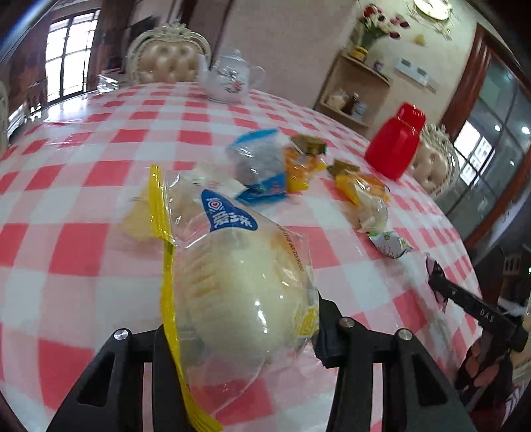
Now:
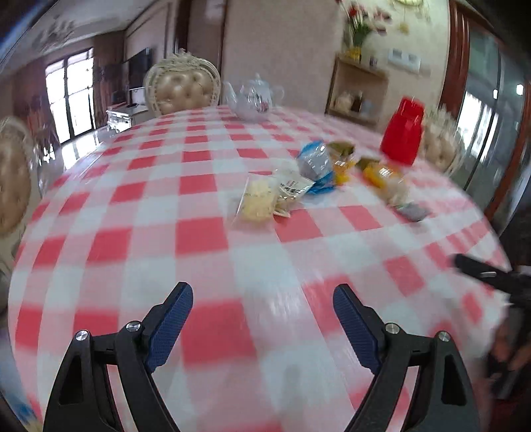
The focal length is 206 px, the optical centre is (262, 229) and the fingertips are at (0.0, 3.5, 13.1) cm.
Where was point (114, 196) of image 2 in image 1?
[31, 180]
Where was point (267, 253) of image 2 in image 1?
[137, 290]
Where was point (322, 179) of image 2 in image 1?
[260, 184]
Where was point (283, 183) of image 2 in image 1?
[200, 183]
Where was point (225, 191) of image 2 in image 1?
[131, 186]
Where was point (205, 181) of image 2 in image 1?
[118, 170]
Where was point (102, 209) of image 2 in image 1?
[17, 196]
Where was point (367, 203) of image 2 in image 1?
[329, 225]
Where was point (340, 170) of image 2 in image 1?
[297, 173]
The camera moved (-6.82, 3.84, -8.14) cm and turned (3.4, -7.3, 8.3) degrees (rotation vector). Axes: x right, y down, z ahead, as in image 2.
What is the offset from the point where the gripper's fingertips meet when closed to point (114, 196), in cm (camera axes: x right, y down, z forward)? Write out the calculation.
In image 1: (31, 180)
Lens distortion: too large to triangulate
Depth ≈ 25.2 cm
Right of the camera ≈ -22.5 cm
Down from the camera ≈ -5.0 cm
From the fingertips = (right, down, depth) − fingertips = (-22.5, -5.0, 25.2) − (0.0, 3.5, 13.1) = (-22.5, -8.5, 12.1) cm
Is that point where the fingertips would close? no
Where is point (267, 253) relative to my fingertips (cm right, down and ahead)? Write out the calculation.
In image 1: (137, 290)
Lens distortion: too large to triangulate
Depth ≈ 21.0 cm
Right of the camera = (x − centre x) × depth / focal length = (267 − 262) × 21.0 / 206 = 0.5 cm
Down from the camera = (y − centre y) × depth / focal length = (253 − 229) × 21.0 / 206 = 2.4 cm
From the fingertips = (right, down, depth) − fingertips = (0.5, 2.4, 21.0) − (0.0, 3.5, 13.1) = (0.5, -1.1, 7.9) cm
Is that point where the fingertips would close? no
